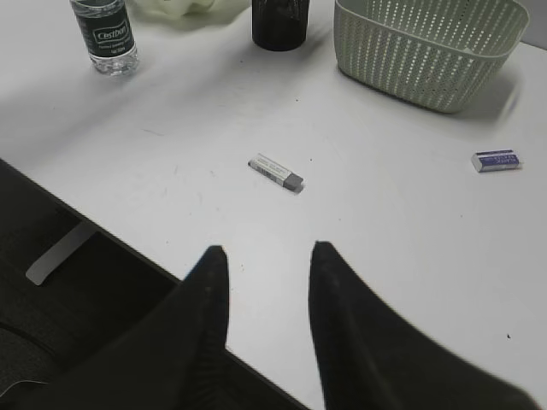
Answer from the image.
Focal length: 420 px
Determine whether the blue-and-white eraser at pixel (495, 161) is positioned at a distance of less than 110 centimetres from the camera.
Yes.
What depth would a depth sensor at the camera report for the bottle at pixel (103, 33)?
~49.1 centimetres.
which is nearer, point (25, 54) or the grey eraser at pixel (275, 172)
The grey eraser at pixel (275, 172).
